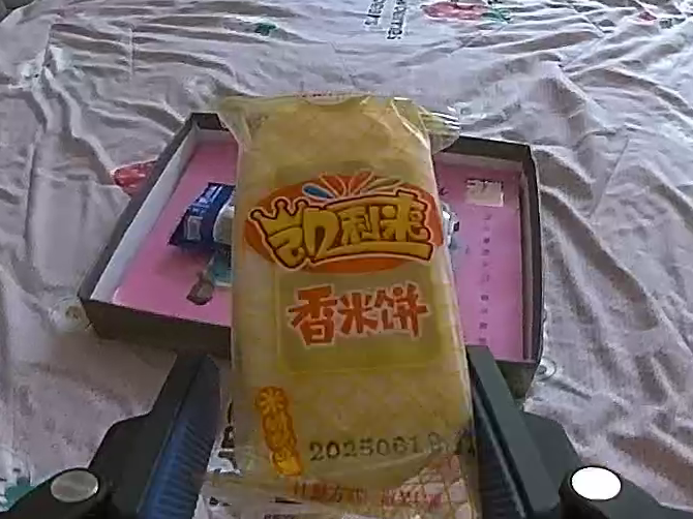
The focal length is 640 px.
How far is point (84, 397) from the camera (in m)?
0.372
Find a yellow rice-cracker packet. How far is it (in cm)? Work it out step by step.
Pixel: (352, 374)
Endpoints: (233, 319), (458, 309)
Apparent size = √((458 - 233)² + (319 - 309)²) = 225 px
Actual size ≈ 3.8 cm
Depth = focal length × actual size / apparent size = 640 × 3.8 / 225 = 10.8 cm
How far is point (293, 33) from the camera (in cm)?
73.5
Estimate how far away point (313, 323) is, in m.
0.104
